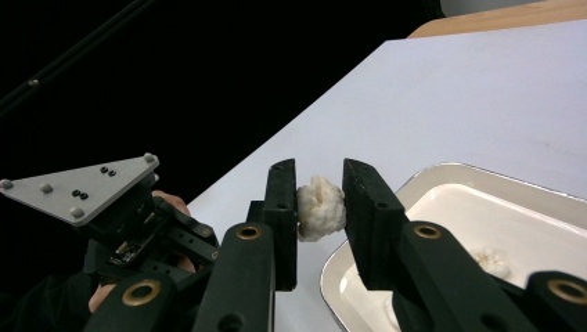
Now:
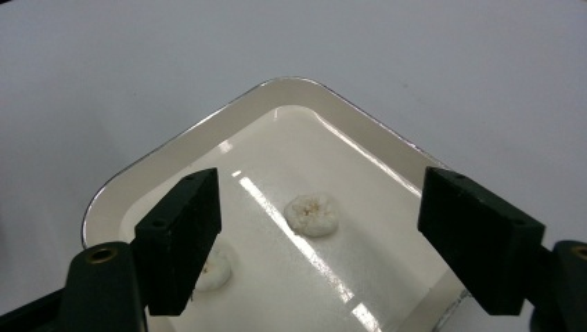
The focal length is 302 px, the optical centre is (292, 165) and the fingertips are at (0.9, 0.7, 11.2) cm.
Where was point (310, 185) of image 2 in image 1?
[475, 242]
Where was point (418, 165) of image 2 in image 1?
[579, 210]
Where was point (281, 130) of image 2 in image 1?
[440, 205]
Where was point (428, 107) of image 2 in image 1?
[579, 157]
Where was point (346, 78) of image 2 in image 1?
[485, 152]
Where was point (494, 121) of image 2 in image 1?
out of view
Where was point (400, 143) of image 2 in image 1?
[551, 194]
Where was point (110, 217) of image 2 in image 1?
[334, 278]
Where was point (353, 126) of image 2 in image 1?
[501, 189]
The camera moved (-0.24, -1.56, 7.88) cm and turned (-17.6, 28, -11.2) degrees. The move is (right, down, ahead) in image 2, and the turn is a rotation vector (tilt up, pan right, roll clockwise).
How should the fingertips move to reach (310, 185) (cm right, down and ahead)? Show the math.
Match in image 1: (475, 242)
Lens distortion: small
Corrected for the turn = (475, 242) rotated by (17.6, -28, 11.2) degrees = (299, 158)
Disparity in y = 158 − 185 = -27 px
Pixels from centre = 158 − 165 = -7 px
Depth = (focal length × move down − pixels from centre × move ahead) / disparity = (302 × (-1.56) − (-7) × 7.88) / (-27) = (-471.12 − (-55.16)) / (-27) = -415.96 / (-27) = 15.4 cm
Right of the camera = (x − centre x) × depth / focal length = (310 − 292) × 15.4 / 302 = 0.9 cm
Down from the camera = (y − centre y) × depth / focal length = (185 − 165) × 15.4 / 302 = 1.0 cm
From the fingertips = (right, down, depth) − fingertips = (0.9, 1.0, 15.4) − (0.9, 0.7, 11.2) = (0.0, 0.3, 4.2) cm
Between the fingers? no
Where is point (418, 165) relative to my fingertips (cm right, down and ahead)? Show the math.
Match in image 1: (579, 210)
Lens distortion: small
Corrected for the turn = (579, 210) rotated by (17.6, -28, 11.2) degrees = (372, 145)
Disparity in x = 372 − 418 = -46 px
Pixels from centre = 372 − 292 = 80 px
Depth = (focal length × move right − pixels from centre × move ahead) / disparity = (302 × (-0.24) − 80 × 7.88) / (-46) = (-72.48 − 630.4) / (-46) = -702.88 / (-46) = 15.3 cm
Right of the camera = (x − centre x) × depth / focal length = (418 − 292) × 15.3 / 302 = 6.4 cm
Down from the camera = (y − centre y) × depth / focal length = (165 − 165) × 15.3 / 302 = 0.0 cm
From the fingertips = (right, down, depth) − fingertips = (6.4, 0.0, 15.3) − (0.9, 0.7, 11.2) = (5.5, -0.7, 4.1) cm
Between the fingers? no
